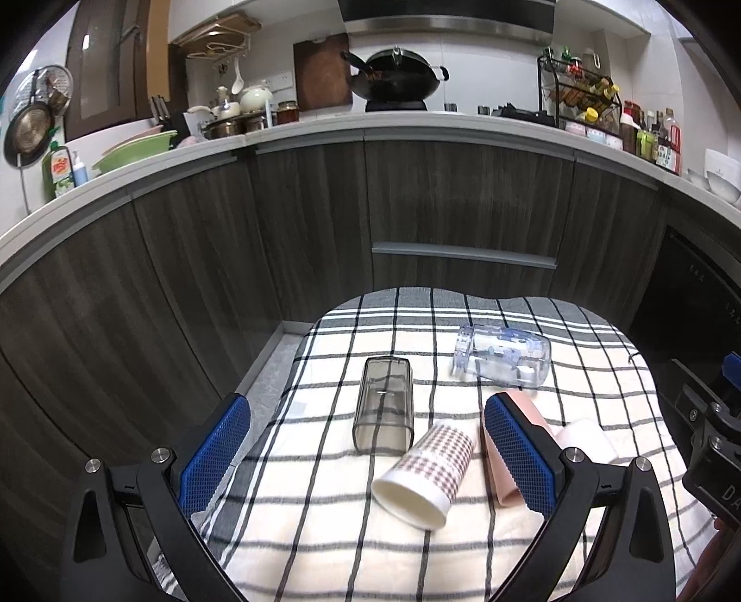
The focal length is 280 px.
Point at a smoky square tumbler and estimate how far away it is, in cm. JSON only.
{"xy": [385, 410], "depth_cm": 25.6}
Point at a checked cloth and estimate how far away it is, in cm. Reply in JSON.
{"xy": [324, 547], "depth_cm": 19.3}
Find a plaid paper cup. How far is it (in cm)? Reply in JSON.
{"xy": [429, 470], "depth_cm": 19.8}
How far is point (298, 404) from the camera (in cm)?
33.5
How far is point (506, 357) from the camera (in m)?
0.301
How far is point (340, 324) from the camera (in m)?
0.460
